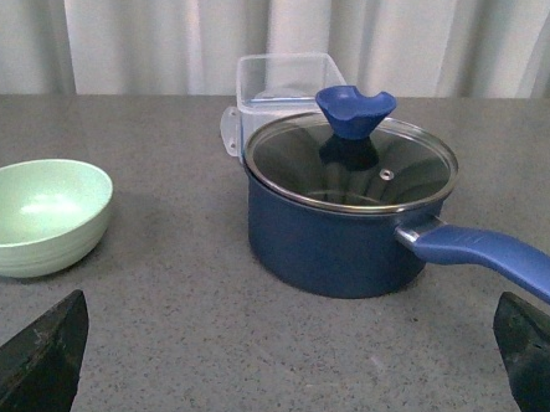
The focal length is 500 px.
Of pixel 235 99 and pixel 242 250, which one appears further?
pixel 235 99

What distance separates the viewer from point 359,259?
0.359 m

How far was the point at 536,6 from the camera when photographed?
0.716 m

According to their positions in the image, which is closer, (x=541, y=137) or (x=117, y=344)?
(x=117, y=344)

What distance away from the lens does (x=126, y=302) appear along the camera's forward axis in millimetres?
372

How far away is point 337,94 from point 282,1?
0.358 metres

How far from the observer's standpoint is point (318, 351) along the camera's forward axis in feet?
1.122

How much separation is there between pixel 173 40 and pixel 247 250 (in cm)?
43.2

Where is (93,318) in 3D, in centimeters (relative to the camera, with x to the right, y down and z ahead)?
(-13.3, 8.3, 35.7)

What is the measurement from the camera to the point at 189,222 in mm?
465

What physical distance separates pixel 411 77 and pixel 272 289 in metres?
0.502

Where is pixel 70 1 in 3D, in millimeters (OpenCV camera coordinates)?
(-291, -290, 673)

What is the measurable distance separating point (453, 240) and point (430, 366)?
0.289ft

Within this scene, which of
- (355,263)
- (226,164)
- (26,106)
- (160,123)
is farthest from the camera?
(26,106)

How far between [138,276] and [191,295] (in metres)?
0.051

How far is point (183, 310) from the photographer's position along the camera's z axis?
1.205 ft

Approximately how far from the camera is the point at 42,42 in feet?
2.370

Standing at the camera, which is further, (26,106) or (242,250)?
(26,106)

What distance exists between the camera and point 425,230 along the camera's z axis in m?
0.343

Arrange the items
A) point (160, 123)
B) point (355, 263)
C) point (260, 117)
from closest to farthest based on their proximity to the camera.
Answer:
point (355, 263) → point (260, 117) → point (160, 123)

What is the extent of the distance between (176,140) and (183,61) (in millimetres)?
188

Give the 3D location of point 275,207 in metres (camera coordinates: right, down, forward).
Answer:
(0.000, 0.001, 0.362)

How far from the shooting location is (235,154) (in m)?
0.587
